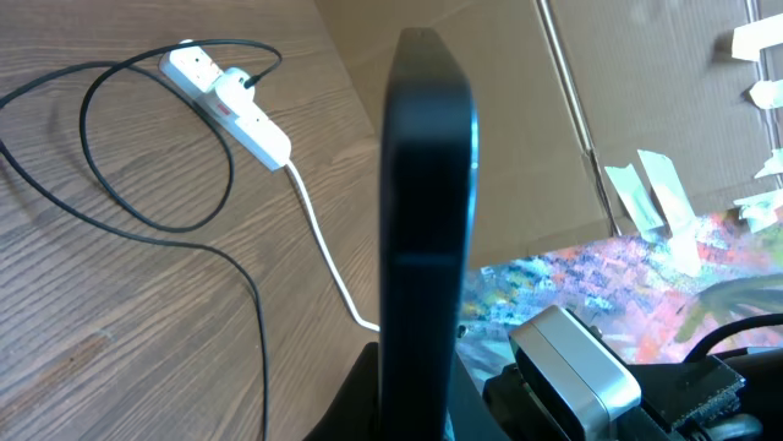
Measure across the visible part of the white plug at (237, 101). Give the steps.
Real size ≈ 19.9 cm
Edges: (178, 49), (291, 150)
Size in the image = sqrt((291 - 178)^2 + (150 - 49)^2) = 152 px
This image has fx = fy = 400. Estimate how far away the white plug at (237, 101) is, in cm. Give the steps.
Depth = focal length * real size / size in the image = 400 * 19.9 / 152 = 52.4 cm
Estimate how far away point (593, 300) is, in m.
1.041
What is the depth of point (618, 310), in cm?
103.3
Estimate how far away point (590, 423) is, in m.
0.123
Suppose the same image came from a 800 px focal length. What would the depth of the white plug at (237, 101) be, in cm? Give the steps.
Depth = focal length * real size / size in the image = 800 * 19.9 / 152 = 104.7 cm
